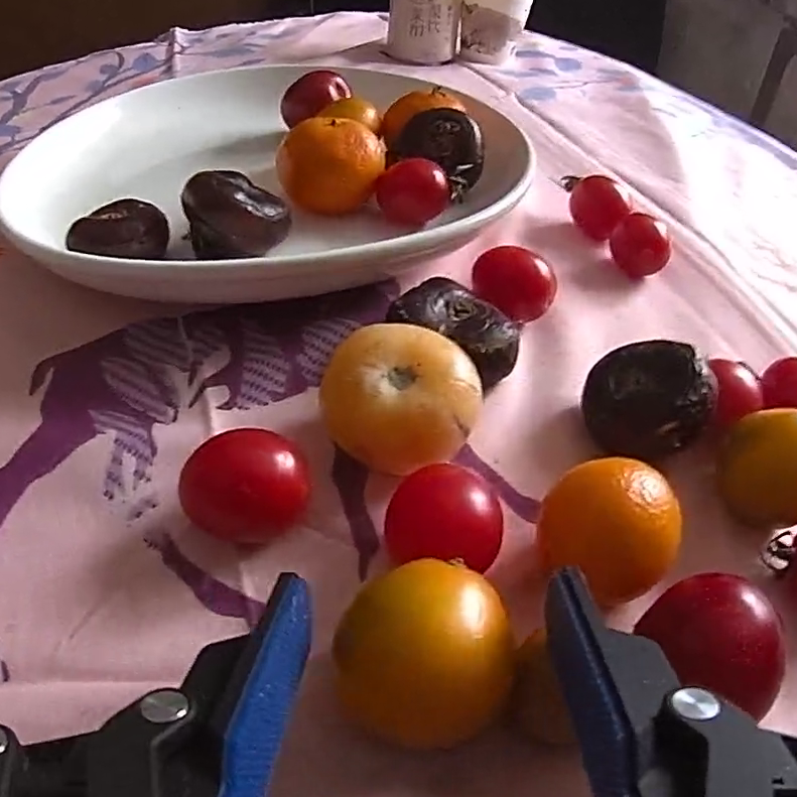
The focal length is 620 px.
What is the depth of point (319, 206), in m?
0.247
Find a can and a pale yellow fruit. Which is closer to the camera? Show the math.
Can: at (423, 14), depth: about 45.6 cm
Pale yellow fruit: at (400, 399), depth: about 15.9 cm
Depths: 15.9 < 45.6
Closer: pale yellow fruit
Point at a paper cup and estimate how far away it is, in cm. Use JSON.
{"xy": [498, 19], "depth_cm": 47.1}
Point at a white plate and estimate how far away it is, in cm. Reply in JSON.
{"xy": [113, 144], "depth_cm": 28.6}
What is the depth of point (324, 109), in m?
0.276
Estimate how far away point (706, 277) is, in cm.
26.7
